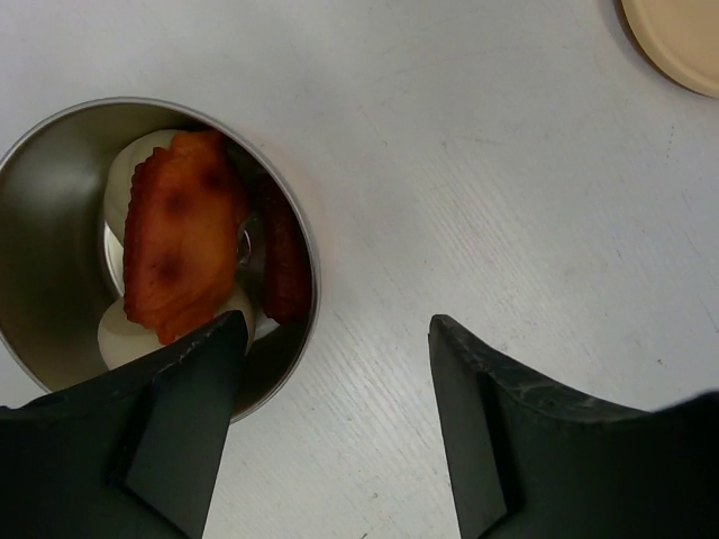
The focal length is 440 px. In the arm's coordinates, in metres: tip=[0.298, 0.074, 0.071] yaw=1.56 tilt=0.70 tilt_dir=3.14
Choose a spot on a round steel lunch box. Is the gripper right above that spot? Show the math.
Round steel lunch box: at (51, 213)
Spot straight below the gripper: (341, 285)
Error right in the image ~ -0.108 m
Error up in the image ~ 0.035 m
Image right, in the arm's axes = (cos(yaw), sin(yaw)) = (cos(1.56), sin(1.56)) = (0.011, 1.000)
Image up, in the arm's axes = (-sin(yaw), cos(yaw)) = (-1.000, 0.011)
Move = error right * image right + error up * image up = -0.108 * (0.011, 1.000) + 0.035 * (-1.000, 0.011) = (-0.036, -0.108) m
New position = tip + move = (0.298, 0.074) + (-0.036, -0.108) = (0.262, -0.034) m
Length of the move = sqrt((-0.036)**2 + (-0.108)**2) = 0.114 m
Lined up (within 0.02 m)? 0.114 >= 0.02, so no
